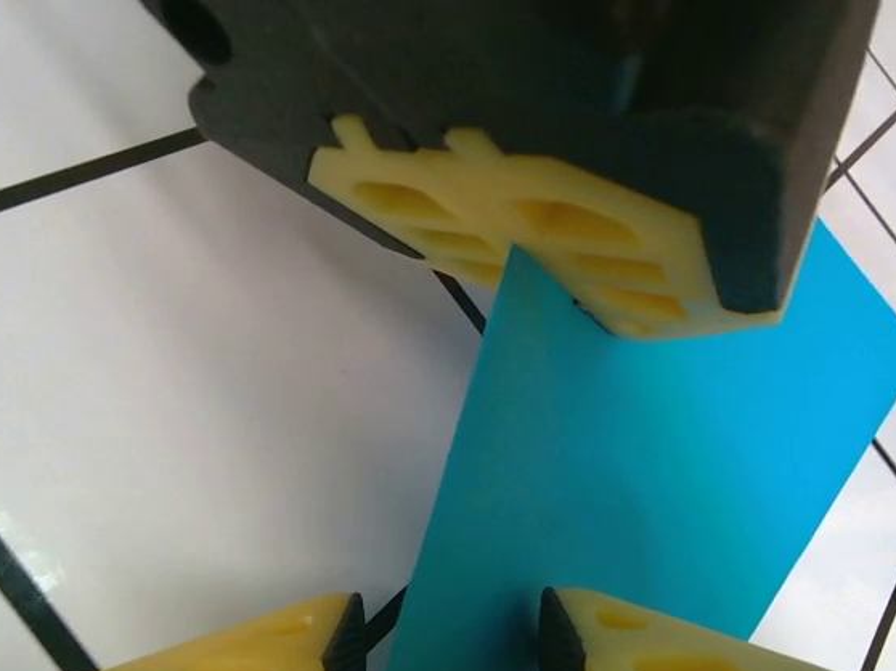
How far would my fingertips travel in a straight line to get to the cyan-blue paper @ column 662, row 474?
42 mm

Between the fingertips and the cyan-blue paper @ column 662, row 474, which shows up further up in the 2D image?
the cyan-blue paper @ column 662, row 474

